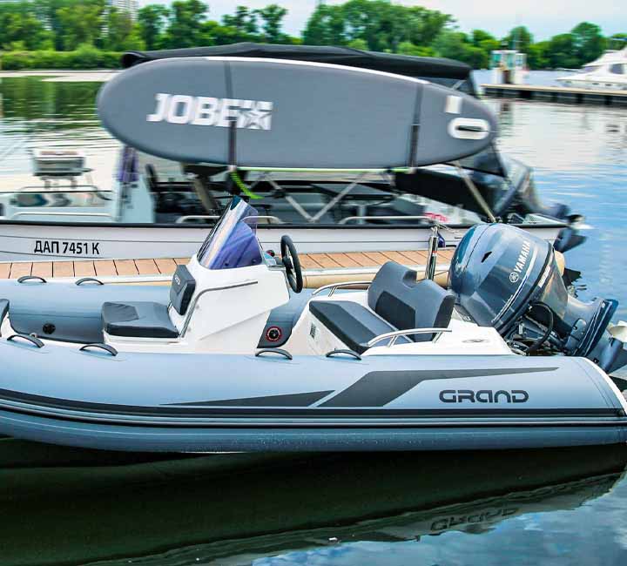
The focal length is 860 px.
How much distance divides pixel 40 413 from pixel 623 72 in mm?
44011

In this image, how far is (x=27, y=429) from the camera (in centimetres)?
452

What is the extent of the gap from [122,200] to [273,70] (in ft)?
6.20

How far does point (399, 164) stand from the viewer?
8.24m

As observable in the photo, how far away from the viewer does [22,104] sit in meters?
31.2

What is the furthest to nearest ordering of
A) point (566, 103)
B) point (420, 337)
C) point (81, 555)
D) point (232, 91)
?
point (566, 103), point (232, 91), point (420, 337), point (81, 555)

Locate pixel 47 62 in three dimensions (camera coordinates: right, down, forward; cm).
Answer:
(-2191, -1818, 7125)

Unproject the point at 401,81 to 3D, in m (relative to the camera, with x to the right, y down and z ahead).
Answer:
(0.82, -1.89, 8.11)

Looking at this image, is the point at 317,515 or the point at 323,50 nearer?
the point at 317,515

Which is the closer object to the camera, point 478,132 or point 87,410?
point 87,410

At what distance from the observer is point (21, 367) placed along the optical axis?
462 cm

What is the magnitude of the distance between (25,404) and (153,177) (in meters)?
4.11

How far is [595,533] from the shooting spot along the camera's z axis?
4.76 metres

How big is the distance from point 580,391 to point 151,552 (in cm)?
265

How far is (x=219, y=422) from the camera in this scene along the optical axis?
15.4 feet

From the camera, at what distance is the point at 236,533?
4.59m

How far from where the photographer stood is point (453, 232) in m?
8.72

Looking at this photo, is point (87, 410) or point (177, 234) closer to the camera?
point (87, 410)

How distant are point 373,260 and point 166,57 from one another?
2.73 metres

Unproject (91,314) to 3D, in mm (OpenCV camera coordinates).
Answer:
(-1500, 215, 5855)

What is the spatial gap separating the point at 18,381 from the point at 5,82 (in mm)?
51597

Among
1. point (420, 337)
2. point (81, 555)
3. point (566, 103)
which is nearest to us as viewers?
point (81, 555)

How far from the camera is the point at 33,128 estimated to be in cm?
2173
